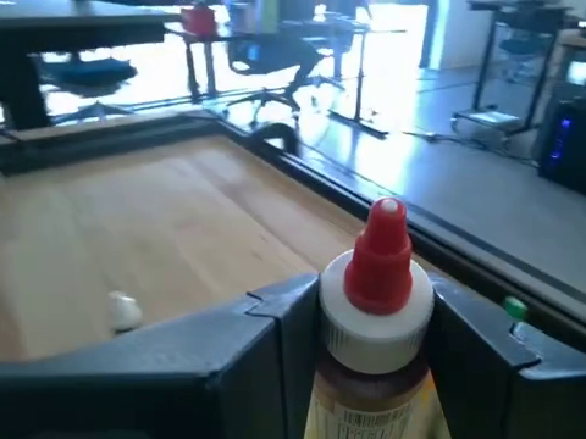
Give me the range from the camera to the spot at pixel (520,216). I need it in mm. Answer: 2061 mm
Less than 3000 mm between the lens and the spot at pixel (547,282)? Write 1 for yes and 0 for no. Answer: 1
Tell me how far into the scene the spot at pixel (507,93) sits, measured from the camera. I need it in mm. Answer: 3850 mm
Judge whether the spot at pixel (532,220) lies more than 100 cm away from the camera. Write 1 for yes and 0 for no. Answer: 1
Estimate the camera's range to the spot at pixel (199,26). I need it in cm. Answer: 235.3 cm
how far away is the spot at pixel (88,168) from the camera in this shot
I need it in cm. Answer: 58.1 cm
